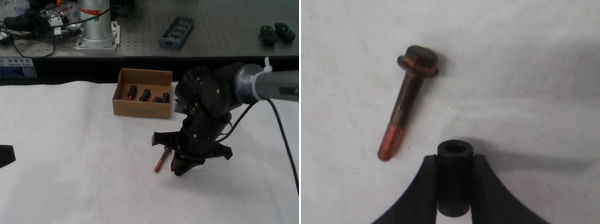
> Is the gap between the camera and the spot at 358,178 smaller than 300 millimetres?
Yes
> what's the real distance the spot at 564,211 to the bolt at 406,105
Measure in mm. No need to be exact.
99
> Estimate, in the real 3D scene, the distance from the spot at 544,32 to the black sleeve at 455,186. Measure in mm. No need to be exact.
80
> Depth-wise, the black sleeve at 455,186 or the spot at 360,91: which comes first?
black sleeve at 455,186
